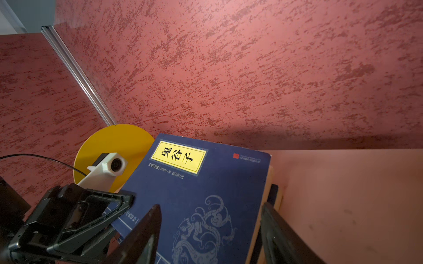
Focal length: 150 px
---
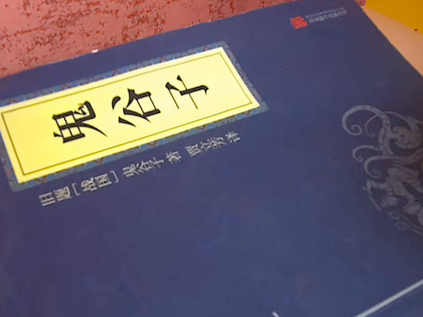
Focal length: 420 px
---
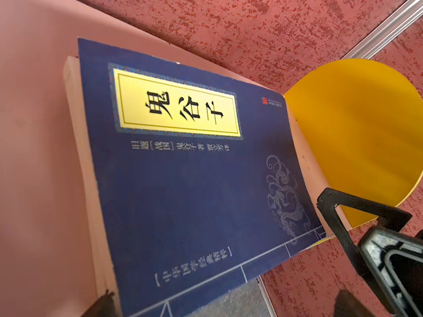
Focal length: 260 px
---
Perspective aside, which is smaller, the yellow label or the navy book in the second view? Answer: yellow label
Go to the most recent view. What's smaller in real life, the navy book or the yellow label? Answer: yellow label
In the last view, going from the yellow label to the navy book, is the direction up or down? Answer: down
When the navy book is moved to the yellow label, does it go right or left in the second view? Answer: left
